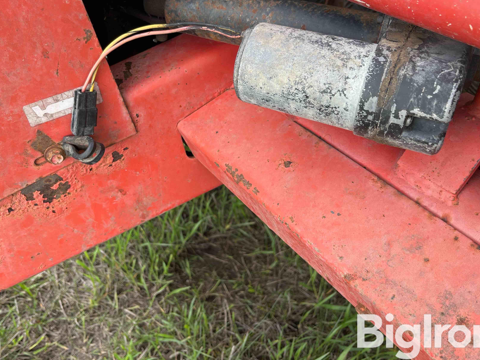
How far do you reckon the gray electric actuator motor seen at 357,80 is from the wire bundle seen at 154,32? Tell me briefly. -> Estimated: 182 millimeters.
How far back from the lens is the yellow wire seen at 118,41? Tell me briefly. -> It's roughly 505 millimeters from the lens.
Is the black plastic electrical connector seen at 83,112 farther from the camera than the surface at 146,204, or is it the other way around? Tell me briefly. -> The surface at 146,204 sits farther back.
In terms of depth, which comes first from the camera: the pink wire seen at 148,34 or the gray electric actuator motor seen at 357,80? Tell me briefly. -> The gray electric actuator motor sits closer.
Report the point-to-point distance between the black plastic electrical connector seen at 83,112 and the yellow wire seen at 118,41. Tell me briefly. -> It's about 65 millimeters.
